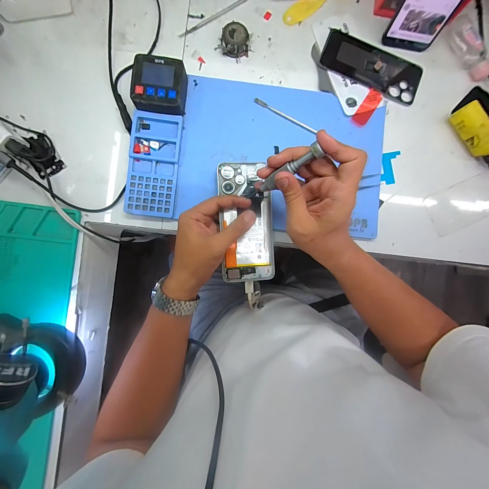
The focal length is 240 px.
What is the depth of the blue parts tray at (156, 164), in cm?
36.0
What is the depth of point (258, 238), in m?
0.341
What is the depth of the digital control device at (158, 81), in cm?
35.4
